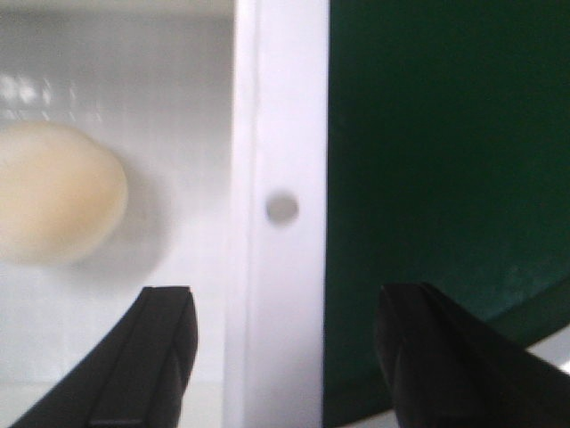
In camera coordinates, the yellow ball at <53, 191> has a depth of 0.229 meters.
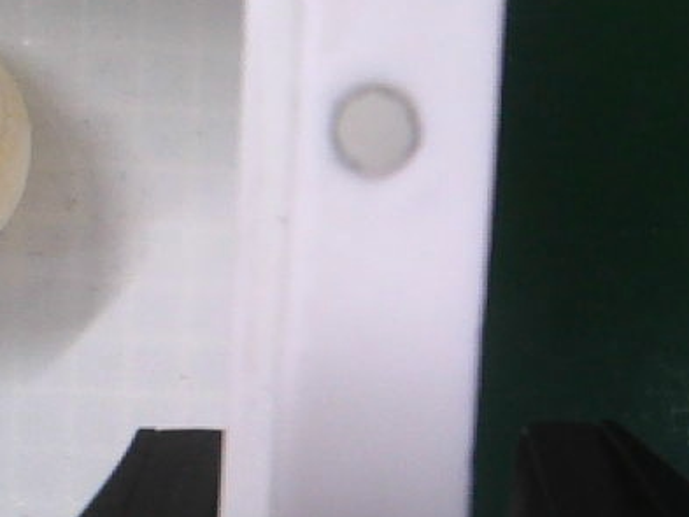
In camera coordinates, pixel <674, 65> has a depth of 0.278 meters.
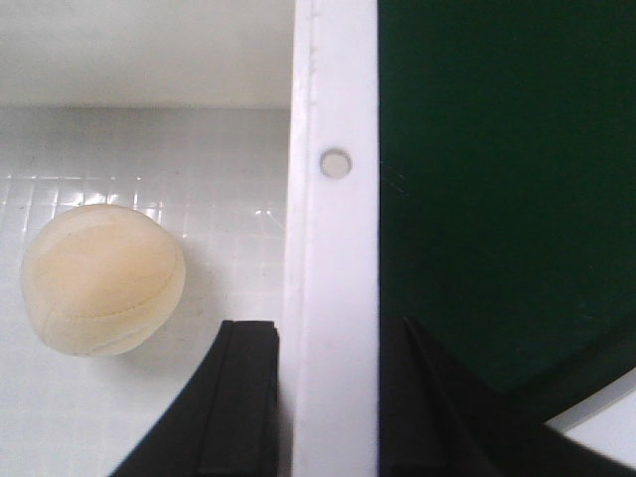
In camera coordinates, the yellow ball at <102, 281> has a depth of 0.247 meters.
